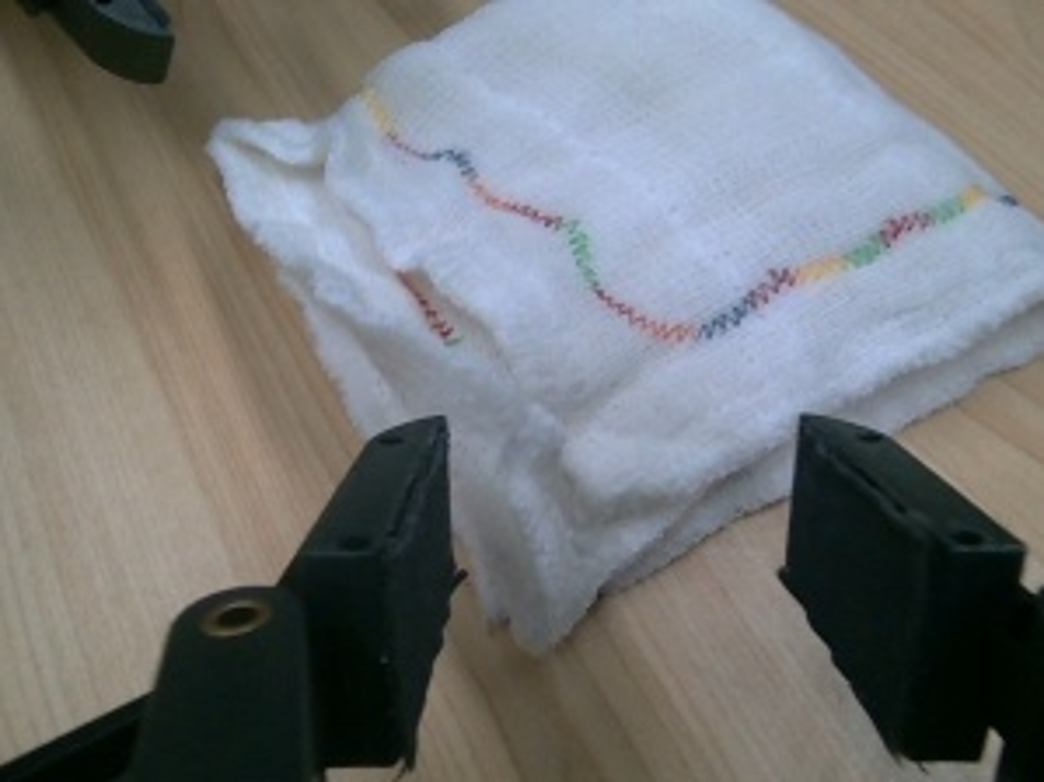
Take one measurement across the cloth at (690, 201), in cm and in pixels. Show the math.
Actual size ~ 13.3 cm
Opposite edges: (346, 408), (877, 90)
Apparent size = sqrt((877 - 346)**2 + (408 - 90)**2) = 619 px
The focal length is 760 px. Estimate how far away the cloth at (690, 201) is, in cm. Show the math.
Distance = focal length * actual size / apparent size = 760 * 13.3 / 619 = 16.3 cm
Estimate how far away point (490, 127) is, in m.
0.17
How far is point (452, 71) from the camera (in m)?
0.17
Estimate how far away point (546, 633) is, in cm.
13.1
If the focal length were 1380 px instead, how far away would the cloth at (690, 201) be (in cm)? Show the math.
Distance = focal length * actual size / apparent size = 1380 * 13.3 / 619 = 29.7 cm
